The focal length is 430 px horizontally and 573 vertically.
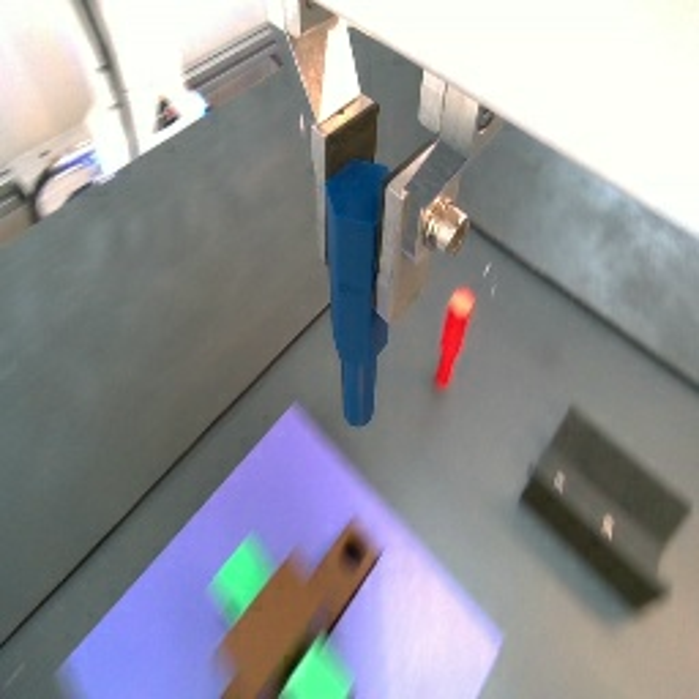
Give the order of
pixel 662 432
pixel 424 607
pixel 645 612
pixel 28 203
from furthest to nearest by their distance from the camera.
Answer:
1. pixel 28 203
2. pixel 662 432
3. pixel 645 612
4. pixel 424 607

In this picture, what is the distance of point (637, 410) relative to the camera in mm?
475

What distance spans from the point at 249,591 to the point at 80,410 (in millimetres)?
220

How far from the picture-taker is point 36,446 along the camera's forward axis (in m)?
0.366

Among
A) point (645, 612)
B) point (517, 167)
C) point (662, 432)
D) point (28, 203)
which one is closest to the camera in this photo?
point (645, 612)

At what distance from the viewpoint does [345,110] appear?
0.136m

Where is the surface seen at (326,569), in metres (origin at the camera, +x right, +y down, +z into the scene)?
(-0.012, 0.126, 0.331)

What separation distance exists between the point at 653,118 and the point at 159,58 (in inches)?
22.95

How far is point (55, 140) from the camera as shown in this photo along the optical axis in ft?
2.226

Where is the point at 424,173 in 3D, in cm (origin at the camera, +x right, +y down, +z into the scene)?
(2.2, -3.5, 11.1)

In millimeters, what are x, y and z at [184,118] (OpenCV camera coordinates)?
(-200, -224, 542)

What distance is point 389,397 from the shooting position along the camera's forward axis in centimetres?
48.0

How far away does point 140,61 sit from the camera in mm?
497

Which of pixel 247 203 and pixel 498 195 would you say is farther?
pixel 498 195

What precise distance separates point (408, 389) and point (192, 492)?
244mm

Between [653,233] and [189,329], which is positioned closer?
[189,329]

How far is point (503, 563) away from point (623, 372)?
0.247m

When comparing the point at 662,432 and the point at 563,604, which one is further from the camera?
the point at 662,432

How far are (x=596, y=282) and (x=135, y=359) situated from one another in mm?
538

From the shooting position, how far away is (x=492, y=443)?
17.89 inches

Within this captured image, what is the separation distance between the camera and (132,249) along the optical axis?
406 millimetres

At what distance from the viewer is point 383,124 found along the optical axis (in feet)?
1.893

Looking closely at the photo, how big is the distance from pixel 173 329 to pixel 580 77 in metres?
0.420
